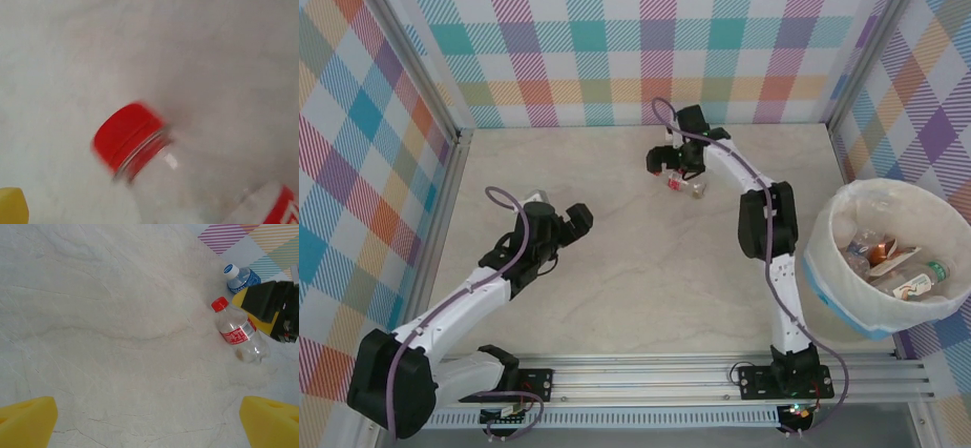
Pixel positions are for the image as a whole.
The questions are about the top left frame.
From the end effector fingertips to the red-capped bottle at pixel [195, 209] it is 2.3 in.
